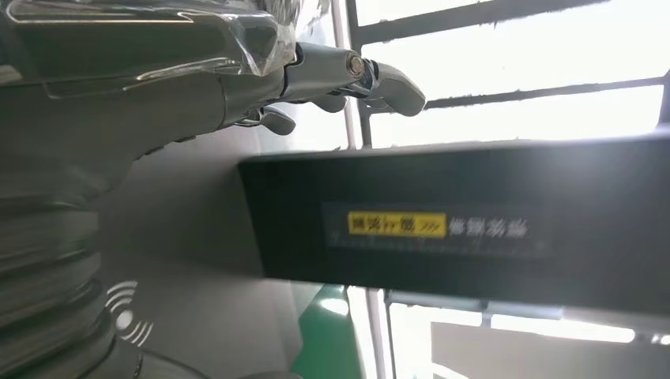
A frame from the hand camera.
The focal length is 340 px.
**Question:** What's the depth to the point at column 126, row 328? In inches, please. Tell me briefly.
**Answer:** 8.4 in from the camera.

